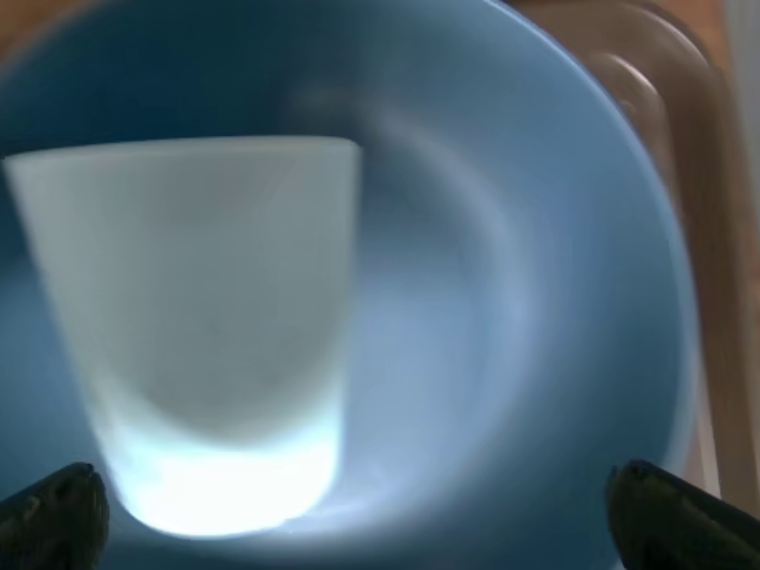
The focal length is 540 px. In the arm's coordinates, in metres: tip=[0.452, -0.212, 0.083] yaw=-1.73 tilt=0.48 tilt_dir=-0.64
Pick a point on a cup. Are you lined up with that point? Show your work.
Cup: pixel (190, 231)
Where the gripper would land: (319, 442)
Error right in the image ≈ -0.028 m
Error up in the image ≈ 0.046 m
Image right, in the arm's axes = (cos(yaw), sin(yaw)) = (cos(-1.73), sin(-1.73)) = (-0.159, -0.987)
Image up, in the arm's axes = (-sin(yaw), cos(yaw)) = (0.987, -0.159)
Move = error right * image right + error up * image up = -0.028 * (-0.159, -0.987) + 0.046 * (0.987, -0.159) = (0.050, 0.020) m
Goal = tip + move = (0.452, -0.212) + (0.050, 0.020) = (0.502, -0.192) m
Distance to move = sqrt(0.050^2 + 0.020^2) = 0.054 m
Lined up (within 0.02 m)? 0.054 >= 0.02, so no
